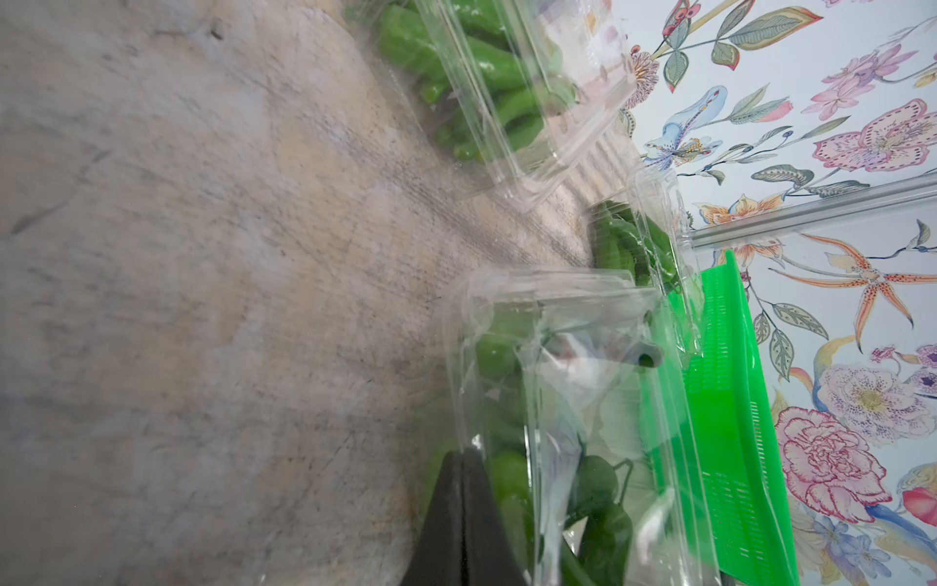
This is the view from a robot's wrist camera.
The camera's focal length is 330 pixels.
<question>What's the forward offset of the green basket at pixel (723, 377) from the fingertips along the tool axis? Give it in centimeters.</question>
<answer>17.1 cm</answer>
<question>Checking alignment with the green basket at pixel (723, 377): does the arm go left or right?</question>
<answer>right</answer>
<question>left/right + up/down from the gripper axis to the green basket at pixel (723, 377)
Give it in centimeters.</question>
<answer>right: 23.9 cm, then down: 11.8 cm</answer>
